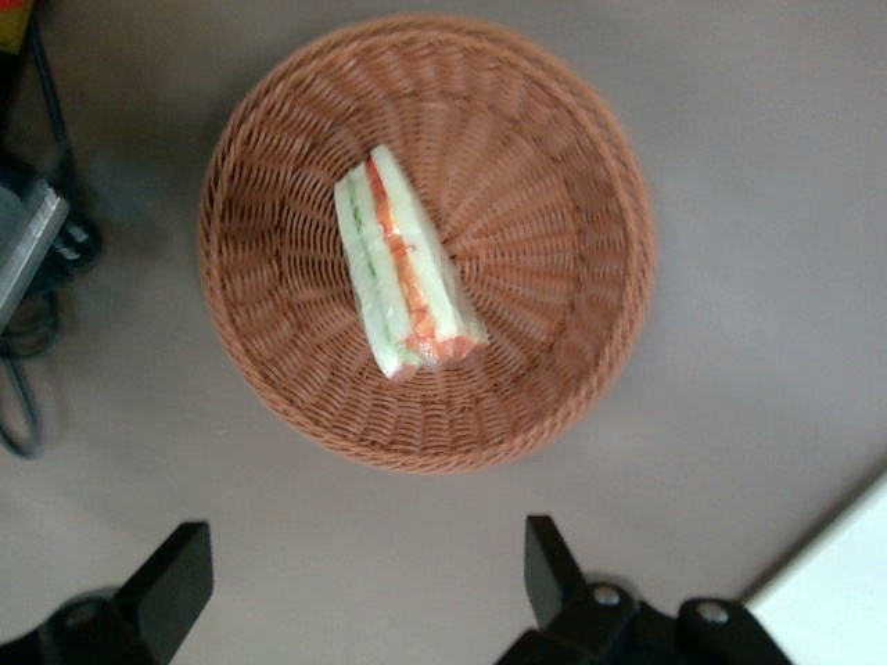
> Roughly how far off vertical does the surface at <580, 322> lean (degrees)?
36
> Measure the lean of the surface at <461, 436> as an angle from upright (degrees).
34
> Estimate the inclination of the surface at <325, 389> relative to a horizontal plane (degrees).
58
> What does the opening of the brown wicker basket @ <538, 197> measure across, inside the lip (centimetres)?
28
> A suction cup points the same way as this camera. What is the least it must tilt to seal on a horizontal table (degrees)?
18
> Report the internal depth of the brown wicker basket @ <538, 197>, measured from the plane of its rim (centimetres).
4
